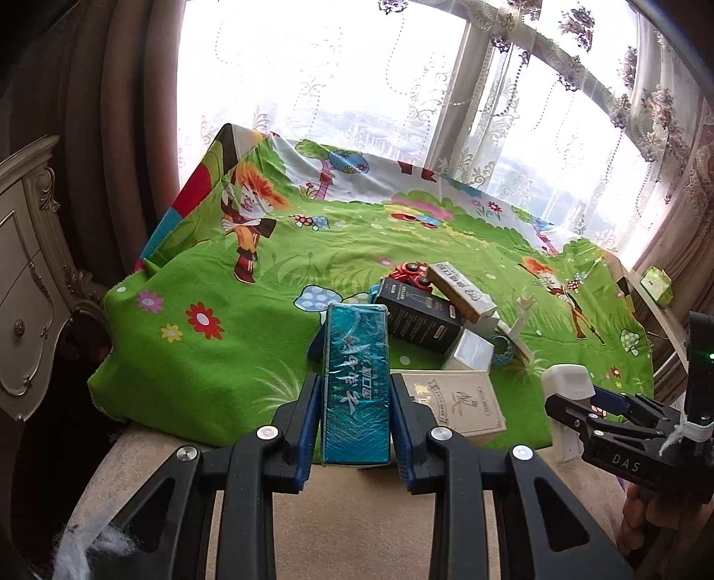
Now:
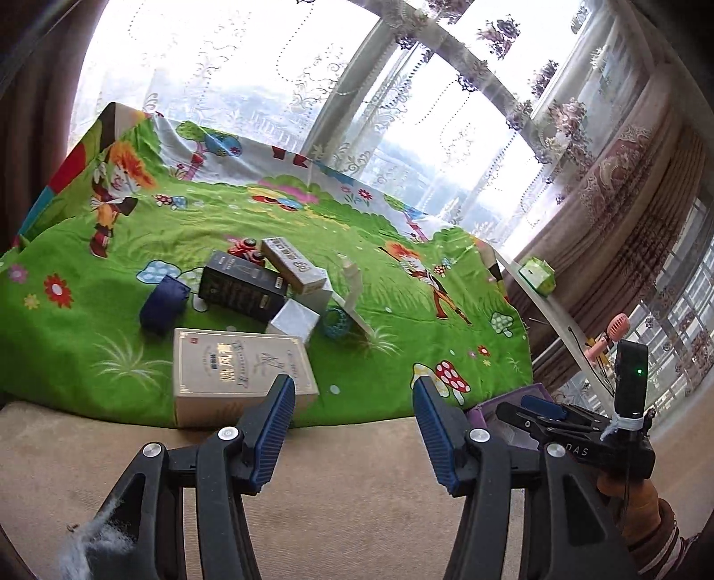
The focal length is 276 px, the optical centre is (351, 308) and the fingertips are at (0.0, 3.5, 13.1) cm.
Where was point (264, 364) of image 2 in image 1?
[460, 403]
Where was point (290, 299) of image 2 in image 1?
[465, 329]
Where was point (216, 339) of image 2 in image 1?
[412, 380]
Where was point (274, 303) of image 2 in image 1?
[449, 333]
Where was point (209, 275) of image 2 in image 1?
[382, 305]
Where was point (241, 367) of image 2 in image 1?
[440, 408]
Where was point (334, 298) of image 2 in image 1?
[498, 325]
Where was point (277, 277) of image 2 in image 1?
[449, 305]
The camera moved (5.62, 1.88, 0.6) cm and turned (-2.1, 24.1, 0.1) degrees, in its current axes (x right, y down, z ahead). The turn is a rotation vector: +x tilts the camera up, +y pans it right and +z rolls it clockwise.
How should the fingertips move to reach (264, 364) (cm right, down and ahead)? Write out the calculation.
Same point in image 1: (460, 403)
Lens distortion: too large to triangulate
Estimated depth ≈ 17.5 cm
Right of the camera ≈ -5.8 cm
Down from the camera ≈ 3.7 cm
Offset = (right, down, depth) - fingertips = (-5.8, 3.7, 17.5) - (0.0, 3.5, 13.1) = (-5.8, 0.2, 4.4) cm
If I closed now, would that point be between the fingertips? no
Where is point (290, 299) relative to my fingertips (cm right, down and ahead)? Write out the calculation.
Same point in image 1: (465, 329)
Lens distortion: too large to triangulate
Estimated depth ≈ 25.1 cm
Right of the camera ≈ -5.7 cm
Down from the camera ≈ -0.8 cm
Offset = (right, down, depth) - fingertips = (-5.7, -0.8, 25.1) - (0.0, 3.5, 13.1) = (-5.7, -4.3, 12.0) cm
If I closed now, would that point be between the fingertips? no
